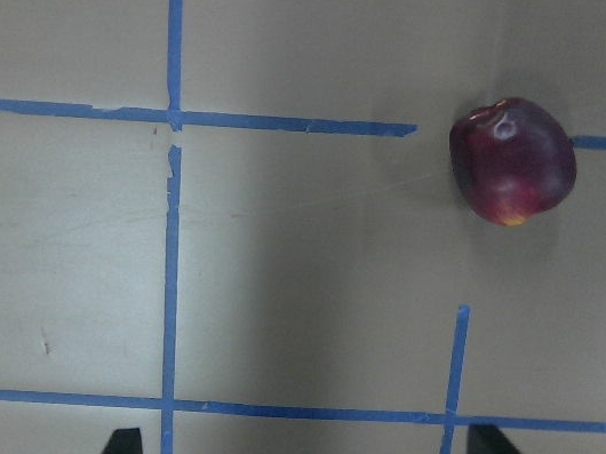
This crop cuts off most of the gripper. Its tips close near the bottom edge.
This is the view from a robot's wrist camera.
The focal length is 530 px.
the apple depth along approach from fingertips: 20.4 cm.
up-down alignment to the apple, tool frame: 9.5 cm up.
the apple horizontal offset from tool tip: 15.3 cm right.
